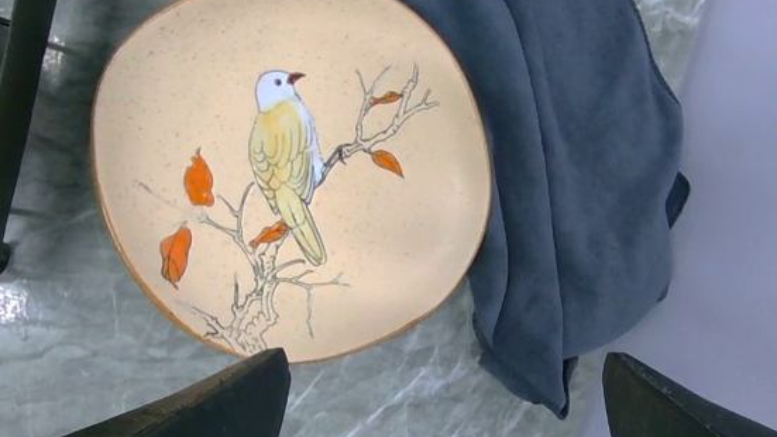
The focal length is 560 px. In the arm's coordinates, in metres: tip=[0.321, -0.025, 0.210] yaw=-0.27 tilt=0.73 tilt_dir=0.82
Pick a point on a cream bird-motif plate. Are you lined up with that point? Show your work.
Cream bird-motif plate: pixel (292, 171)
Spot straight below the gripper: (329, 255)
Gap right in the image: about -0.018 m
Gap up in the image: about 0.047 m
Image right, in the arm's axes = (cos(yaw), sin(yaw)) = (cos(-0.27), sin(-0.27)) = (0.964, -0.267)
Image up, in the arm's axes = (-sin(yaw), cos(yaw)) = (0.267, 0.964)
Move = gap right * image right + gap up * image up = -0.018 * (0.964, -0.267) + 0.047 * (0.267, 0.964) = (-0.005, 0.050) m
New position = tip + move = (0.321, -0.025) + (-0.005, 0.050) = (0.316, 0.025) m
Length of the move = sqrt((-0.005)^2 + 0.050^2) = 0.050 m
Lined up (within 0.02 m)? 0.050 >= 0.02, so no
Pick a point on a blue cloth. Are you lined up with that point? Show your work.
Blue cloth: pixel (543, 33)
Spot straight below the gripper: (329, 255)
Gap right in the image: about 0.138 m
Gap up in the image: about 0.128 m
Image right, in the arm's axes = (cos(yaw), sin(yaw)) = (cos(-0.27), sin(-0.27)) = (0.964, -0.267)
Image up, in the arm's axes = (-sin(yaw), cos(yaw)) = (0.267, 0.964)
Move = gap right * image right + gap up * image up = 0.138 * (0.964, -0.267) + 0.128 * (0.267, 0.964) = (0.167, 0.087) m
New position = tip + move = (0.321, -0.025) + (0.167, 0.087) = (0.488, 0.062) m
Length of the move = sqrt(0.167^2 + 0.087^2) = 0.188 m
Lined up (within 0.02 m)? 0.188 >= 0.02, so no
